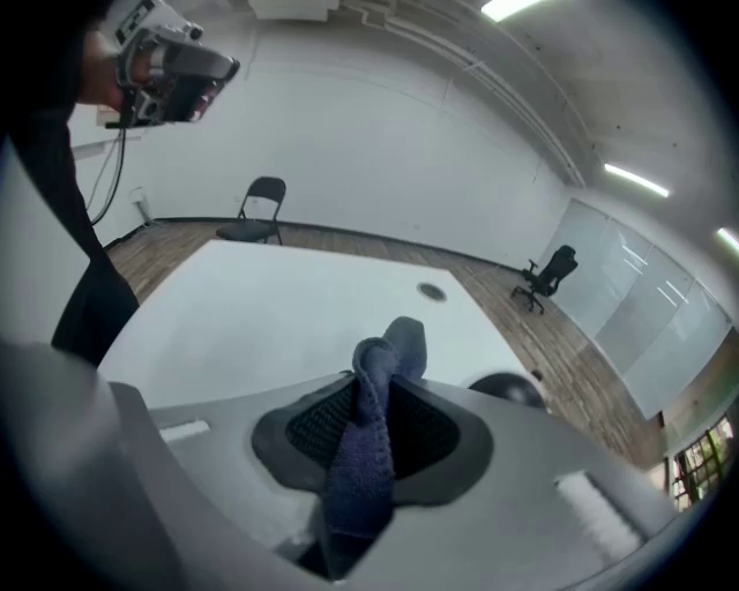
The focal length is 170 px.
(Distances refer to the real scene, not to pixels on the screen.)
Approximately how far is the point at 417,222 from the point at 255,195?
7.260 ft

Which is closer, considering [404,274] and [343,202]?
[404,274]

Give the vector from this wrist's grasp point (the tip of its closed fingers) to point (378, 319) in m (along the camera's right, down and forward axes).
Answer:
(0.012, -0.016, 0.133)

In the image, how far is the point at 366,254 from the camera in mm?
2173

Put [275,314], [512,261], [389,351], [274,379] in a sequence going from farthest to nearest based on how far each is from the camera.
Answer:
[512,261] → [275,314] → [274,379] → [389,351]

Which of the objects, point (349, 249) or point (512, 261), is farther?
point (512, 261)

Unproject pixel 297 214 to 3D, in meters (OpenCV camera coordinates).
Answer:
(-1.103, -1.123, 2.246)

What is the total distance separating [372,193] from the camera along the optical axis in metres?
2.24

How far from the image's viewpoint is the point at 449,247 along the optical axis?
296.8 cm

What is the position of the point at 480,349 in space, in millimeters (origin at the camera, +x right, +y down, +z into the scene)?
(166, 88, 241)

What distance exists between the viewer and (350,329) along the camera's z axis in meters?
0.21

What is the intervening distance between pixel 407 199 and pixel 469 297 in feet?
7.96

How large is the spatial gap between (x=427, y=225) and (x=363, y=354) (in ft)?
9.60

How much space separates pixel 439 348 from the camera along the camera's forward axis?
0.22 metres

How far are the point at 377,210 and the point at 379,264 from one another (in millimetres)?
2333

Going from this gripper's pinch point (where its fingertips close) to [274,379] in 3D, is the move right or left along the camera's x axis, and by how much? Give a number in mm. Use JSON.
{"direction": "left", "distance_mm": 87}

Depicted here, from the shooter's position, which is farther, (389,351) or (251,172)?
(251,172)

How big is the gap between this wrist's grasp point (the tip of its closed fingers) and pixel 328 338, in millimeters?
100

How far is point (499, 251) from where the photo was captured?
10.323 ft

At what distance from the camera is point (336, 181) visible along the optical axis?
206.6 centimetres

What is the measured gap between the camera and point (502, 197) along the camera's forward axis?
2.44 meters

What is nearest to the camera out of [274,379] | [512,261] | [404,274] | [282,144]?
[274,379]

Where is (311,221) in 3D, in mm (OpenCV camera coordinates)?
(-922, -1043, 2346)

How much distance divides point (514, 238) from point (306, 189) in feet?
13.00

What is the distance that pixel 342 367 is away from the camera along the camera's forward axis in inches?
6.70

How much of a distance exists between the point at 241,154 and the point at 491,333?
115.23 inches

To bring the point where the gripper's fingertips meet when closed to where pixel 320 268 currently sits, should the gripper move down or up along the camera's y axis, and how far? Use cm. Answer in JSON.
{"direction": "up", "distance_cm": 9.7}
